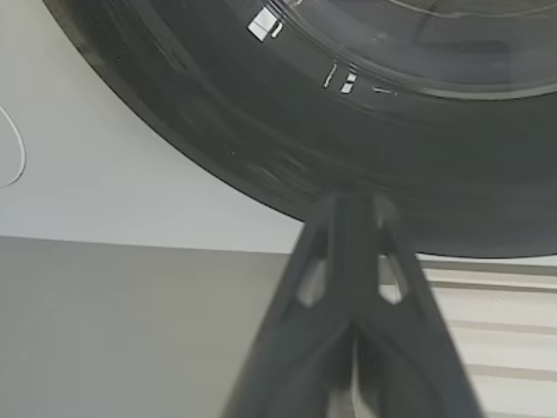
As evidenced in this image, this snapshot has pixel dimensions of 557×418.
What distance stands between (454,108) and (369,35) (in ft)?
0.207

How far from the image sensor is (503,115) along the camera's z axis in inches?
13.59

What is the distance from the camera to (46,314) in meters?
0.745

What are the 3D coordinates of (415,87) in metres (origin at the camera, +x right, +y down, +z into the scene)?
(0.074, -0.064, 0.356)

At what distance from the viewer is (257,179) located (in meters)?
0.390

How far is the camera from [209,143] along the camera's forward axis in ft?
1.257

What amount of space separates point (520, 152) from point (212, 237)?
0.241 m

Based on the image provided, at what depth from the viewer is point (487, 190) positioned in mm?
357

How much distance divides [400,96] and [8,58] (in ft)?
0.828

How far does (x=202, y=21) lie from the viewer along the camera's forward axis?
34.8 centimetres

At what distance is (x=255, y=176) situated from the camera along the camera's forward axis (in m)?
0.390

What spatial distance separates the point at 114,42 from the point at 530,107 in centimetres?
21.9

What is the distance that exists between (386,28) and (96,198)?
25.5 cm

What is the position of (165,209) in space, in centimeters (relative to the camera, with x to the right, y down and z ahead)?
(-7.8, 0.0, 49.9)

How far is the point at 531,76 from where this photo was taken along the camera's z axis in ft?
1.106

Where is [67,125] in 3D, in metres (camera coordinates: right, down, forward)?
(-0.139, -0.056, 0.467)

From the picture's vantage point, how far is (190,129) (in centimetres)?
38.0
